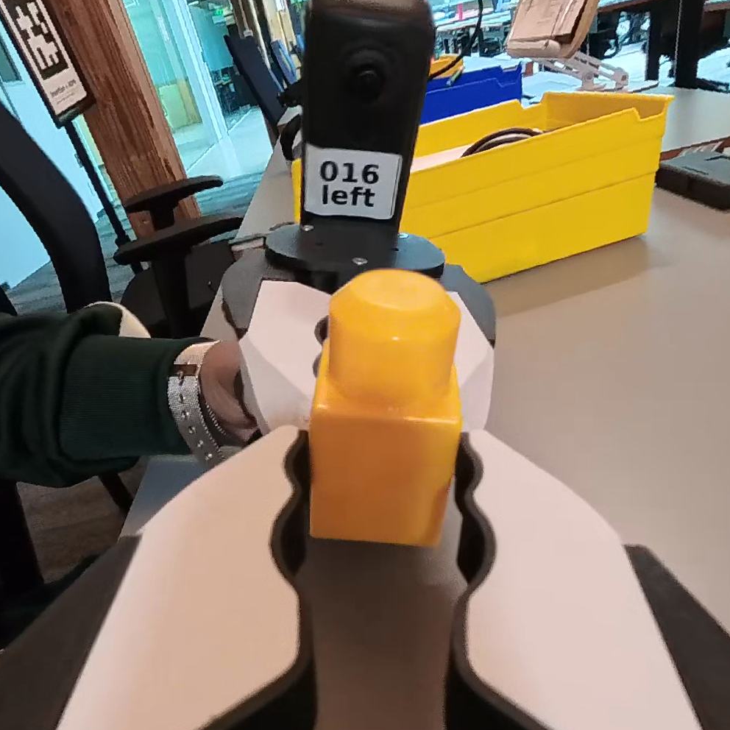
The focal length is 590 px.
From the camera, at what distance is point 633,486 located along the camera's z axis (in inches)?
10.44

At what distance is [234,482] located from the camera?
106mm

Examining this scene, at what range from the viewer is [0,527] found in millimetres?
426

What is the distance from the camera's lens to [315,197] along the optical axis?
0.267 meters

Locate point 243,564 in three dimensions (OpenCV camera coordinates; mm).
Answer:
(-18, 31, 85)

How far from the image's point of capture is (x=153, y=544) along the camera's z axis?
9.0 cm

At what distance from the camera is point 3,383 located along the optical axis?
334mm

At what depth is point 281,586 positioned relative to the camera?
8.1 centimetres

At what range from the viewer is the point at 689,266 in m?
0.465

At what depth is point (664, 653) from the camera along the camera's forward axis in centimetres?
6.9
